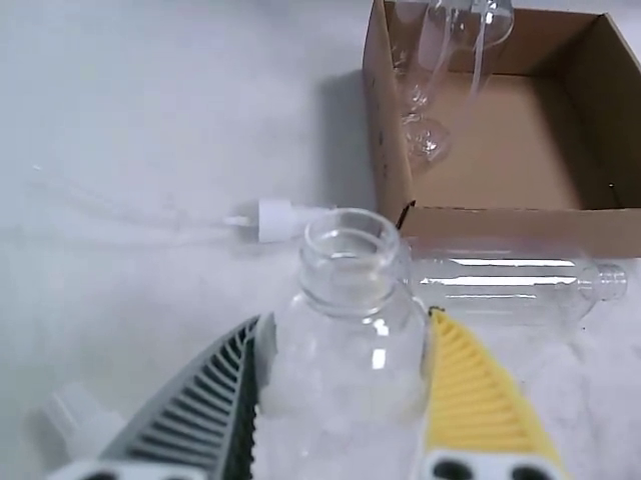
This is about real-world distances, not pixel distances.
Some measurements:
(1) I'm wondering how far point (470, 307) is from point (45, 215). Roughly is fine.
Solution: 229 mm
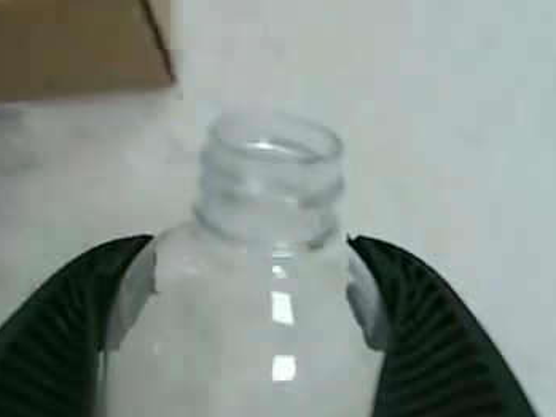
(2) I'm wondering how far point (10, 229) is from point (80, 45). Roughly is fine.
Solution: 61 mm
